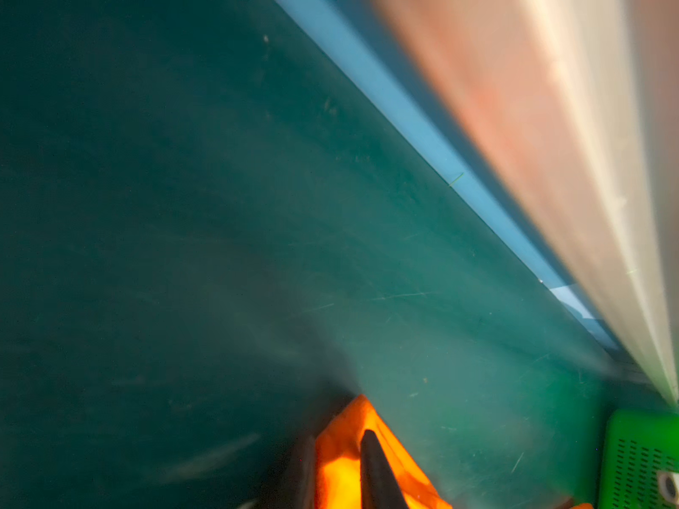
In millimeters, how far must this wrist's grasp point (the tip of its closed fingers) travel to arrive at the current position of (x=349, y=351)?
29

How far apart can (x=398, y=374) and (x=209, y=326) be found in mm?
87

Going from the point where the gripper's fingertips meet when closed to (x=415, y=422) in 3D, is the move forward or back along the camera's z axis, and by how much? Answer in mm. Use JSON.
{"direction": "forward", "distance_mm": 45}

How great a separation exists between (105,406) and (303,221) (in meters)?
0.070

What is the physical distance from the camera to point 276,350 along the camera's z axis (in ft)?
0.298

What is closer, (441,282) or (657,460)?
(441,282)

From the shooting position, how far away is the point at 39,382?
5.7 cm

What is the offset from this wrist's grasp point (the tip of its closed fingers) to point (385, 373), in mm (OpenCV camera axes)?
(22, -7, 32)

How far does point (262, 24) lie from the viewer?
0.091 m

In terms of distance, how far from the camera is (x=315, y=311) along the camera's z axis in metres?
0.100

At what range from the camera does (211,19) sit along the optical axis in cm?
8.1

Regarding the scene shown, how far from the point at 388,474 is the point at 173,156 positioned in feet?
0.308

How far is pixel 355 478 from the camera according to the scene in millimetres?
89

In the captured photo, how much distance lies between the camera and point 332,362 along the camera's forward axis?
0.344 feet

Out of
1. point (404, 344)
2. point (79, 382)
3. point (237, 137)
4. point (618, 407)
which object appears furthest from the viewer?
point (618, 407)

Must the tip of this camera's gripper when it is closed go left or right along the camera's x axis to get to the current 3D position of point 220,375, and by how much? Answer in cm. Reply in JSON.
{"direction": "left", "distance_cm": 3.3}

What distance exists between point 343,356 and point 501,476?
0.186 m

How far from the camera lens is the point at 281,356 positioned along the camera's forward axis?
0.300ft

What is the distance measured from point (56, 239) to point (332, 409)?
0.093m

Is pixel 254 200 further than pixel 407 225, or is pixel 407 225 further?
pixel 407 225

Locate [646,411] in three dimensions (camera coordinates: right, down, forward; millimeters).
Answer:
(474, 226, 427)

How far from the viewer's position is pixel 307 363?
0.322 feet

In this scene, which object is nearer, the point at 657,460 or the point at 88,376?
the point at 88,376

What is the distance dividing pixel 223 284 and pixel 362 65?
8.9 cm

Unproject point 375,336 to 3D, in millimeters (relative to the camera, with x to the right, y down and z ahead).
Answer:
(15, 33, 119)

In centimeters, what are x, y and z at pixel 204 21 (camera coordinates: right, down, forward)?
(-3.7, -5.9, 8.0)

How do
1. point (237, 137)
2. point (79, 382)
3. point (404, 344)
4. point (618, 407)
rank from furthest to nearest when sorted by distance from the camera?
point (618, 407), point (404, 344), point (237, 137), point (79, 382)
